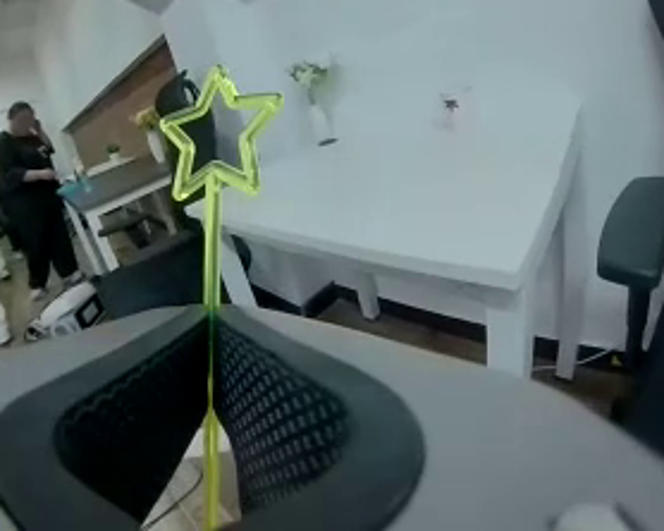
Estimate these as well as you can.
Input: Depth of the surface at (137, 53) from the viewer? [centimetres] Number only.
Output: 158.2
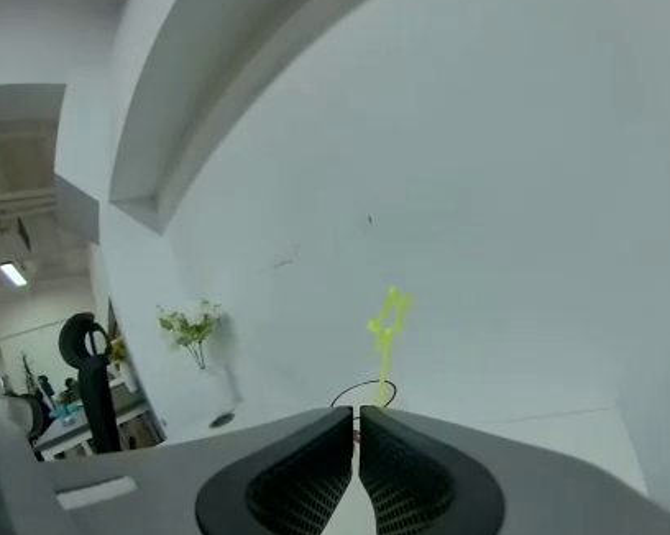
Input: Depth of the stick seen at (390, 325) from the viewer? [centimetres] Number only.
Output: 29.5
